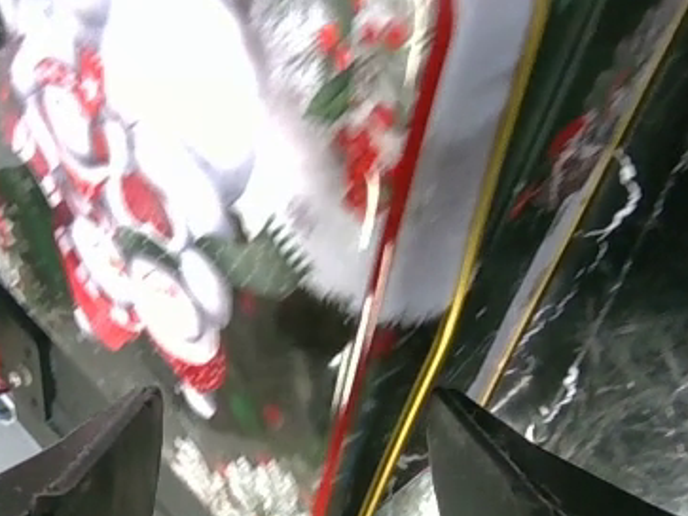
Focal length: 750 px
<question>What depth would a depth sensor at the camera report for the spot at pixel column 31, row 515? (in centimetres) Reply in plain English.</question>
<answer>From where the picture was taken, the spot at pixel column 31, row 515 is about 8.0 cm away.</answer>
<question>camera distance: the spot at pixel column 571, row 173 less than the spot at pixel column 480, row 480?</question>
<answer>No</answer>
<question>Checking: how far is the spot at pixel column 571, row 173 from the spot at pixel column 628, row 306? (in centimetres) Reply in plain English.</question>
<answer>The real-world distance between the spot at pixel column 571, row 173 and the spot at pixel column 628, row 306 is approximately 4.5 cm.</answer>
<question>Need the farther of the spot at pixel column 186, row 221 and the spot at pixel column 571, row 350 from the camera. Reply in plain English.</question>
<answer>Between the spot at pixel column 186, row 221 and the spot at pixel column 571, row 350, the object deeper in the scene is the spot at pixel column 571, row 350.</answer>
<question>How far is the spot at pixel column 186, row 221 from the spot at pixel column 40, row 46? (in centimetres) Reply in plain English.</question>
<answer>The 3D distance between the spot at pixel column 186, row 221 and the spot at pixel column 40, row 46 comes to 5.4 cm.</answer>
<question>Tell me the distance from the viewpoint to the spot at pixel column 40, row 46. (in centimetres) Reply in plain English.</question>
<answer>Along the camera's viewing axis, the spot at pixel column 40, row 46 is 15.9 cm out.</answer>
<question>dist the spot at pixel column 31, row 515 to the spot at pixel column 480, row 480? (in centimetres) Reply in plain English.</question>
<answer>A string stretched from the spot at pixel column 31, row 515 to the spot at pixel column 480, row 480 would measure 5.9 cm.</answer>
